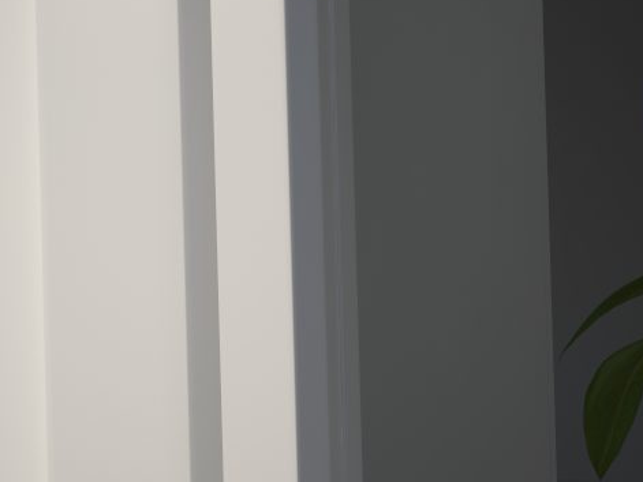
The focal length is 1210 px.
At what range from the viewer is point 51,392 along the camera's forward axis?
293 millimetres

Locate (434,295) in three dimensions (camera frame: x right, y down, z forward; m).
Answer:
(0.06, 0.03, 0.69)

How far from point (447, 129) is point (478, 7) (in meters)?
0.12

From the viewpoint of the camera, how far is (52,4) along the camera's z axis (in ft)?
0.98

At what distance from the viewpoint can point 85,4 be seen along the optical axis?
11.6 inches

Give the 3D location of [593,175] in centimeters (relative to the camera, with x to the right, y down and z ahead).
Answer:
(113, -27, 527)

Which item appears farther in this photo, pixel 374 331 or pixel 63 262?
pixel 374 331

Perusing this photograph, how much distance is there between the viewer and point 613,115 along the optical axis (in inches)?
207

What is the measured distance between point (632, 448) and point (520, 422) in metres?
4.50

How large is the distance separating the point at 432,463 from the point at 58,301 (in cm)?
42

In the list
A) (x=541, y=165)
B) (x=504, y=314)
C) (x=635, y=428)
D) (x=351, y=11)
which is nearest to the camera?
(x=351, y=11)

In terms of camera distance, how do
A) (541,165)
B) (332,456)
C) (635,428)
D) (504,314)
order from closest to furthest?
(332,456), (504,314), (541,165), (635,428)

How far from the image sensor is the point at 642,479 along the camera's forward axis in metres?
5.13

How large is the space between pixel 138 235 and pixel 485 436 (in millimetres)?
527

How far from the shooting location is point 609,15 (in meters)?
5.28

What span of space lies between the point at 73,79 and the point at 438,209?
1.42 feet

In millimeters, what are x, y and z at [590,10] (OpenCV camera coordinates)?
(1113, -961, 5312)

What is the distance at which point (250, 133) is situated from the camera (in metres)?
0.28

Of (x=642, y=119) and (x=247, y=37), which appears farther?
(x=642, y=119)

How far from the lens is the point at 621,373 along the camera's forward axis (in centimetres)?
41

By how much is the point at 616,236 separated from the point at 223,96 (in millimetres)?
5093

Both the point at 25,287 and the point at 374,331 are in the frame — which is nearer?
the point at 25,287

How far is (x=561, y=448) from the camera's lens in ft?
17.2
